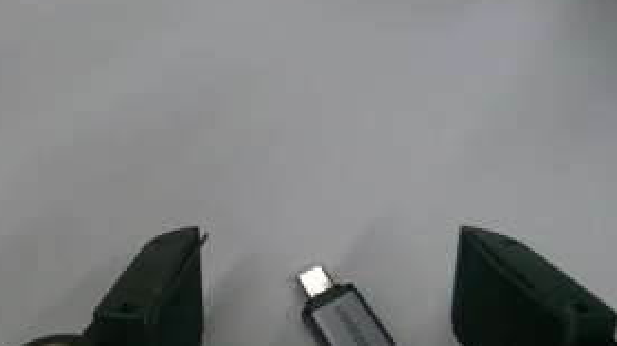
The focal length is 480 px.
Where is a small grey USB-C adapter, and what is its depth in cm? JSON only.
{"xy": [353, 340], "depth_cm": 11.1}
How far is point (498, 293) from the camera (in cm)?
8.3
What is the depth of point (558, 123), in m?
0.16
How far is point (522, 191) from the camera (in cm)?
14.4
